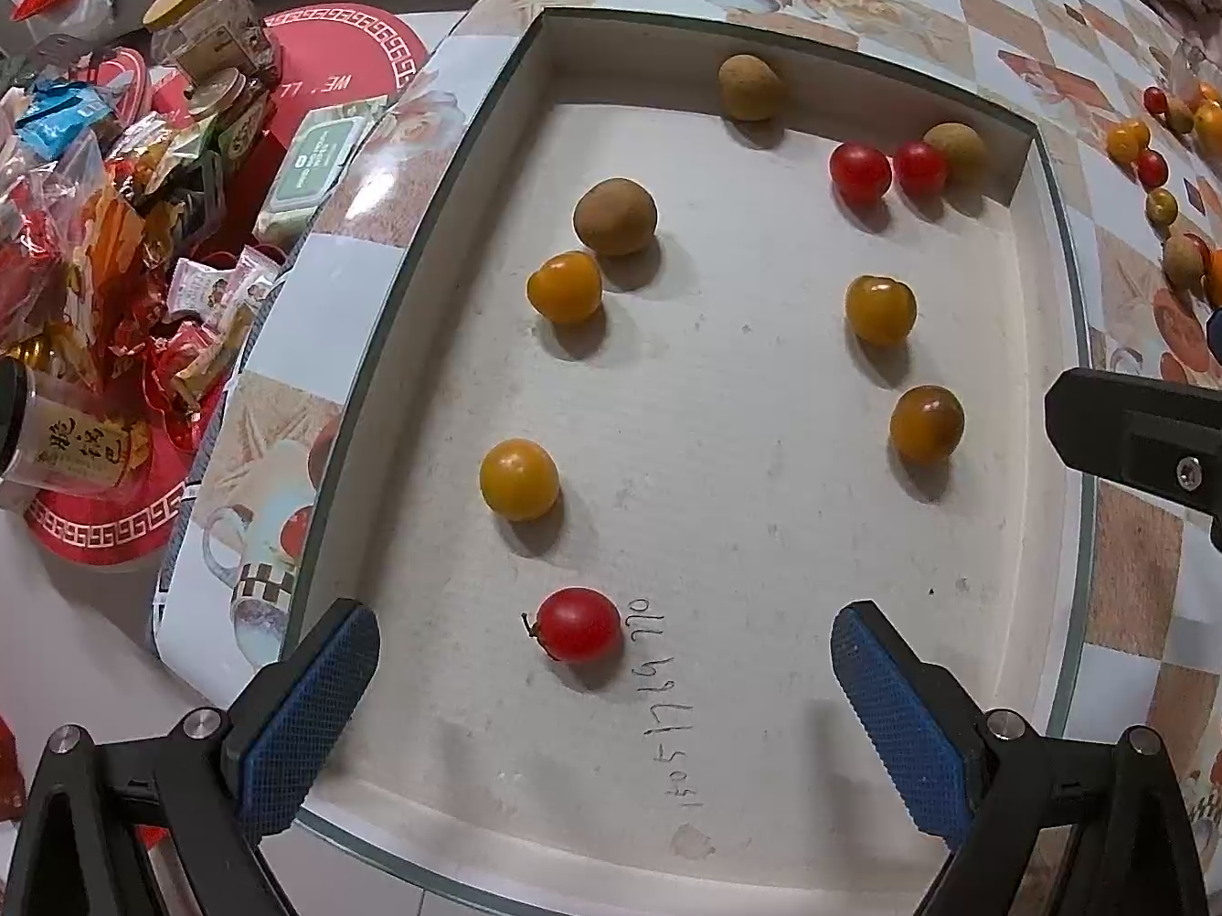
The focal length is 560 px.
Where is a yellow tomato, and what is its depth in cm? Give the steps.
Location: (565, 286)
Opposite edges: (526, 295), (602, 285)
Size in the image = √((602 − 526)² + (295 − 285)²) = 77 px
Actual size ≈ 2.2 cm
Depth = focal length × actual size / size in the image = 560 × 2.2 / 77 = 16.0 cm
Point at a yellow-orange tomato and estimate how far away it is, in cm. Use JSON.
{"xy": [519, 478], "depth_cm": 14.2}
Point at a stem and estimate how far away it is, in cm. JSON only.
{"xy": [533, 628], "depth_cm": 13.9}
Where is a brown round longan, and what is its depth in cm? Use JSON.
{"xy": [615, 216], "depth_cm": 15.8}
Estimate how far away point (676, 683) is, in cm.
14.3
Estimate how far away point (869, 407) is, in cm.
15.8
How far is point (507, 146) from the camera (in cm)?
18.9
